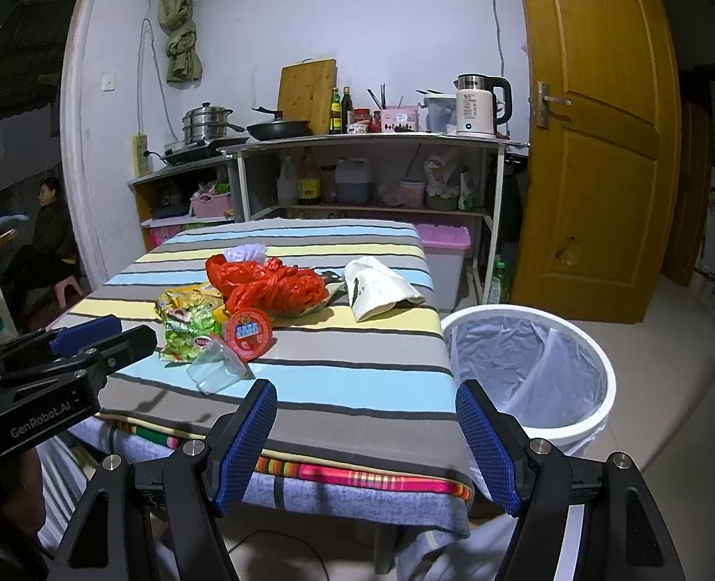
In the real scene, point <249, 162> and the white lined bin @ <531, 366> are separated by 127 cm, point to point.
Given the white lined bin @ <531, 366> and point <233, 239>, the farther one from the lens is point <233, 239>.
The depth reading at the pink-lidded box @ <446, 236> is 117 cm.
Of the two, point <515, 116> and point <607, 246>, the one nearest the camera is point <607, 246>.
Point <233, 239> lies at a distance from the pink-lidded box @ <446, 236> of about 84 cm.
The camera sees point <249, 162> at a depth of 119 cm.
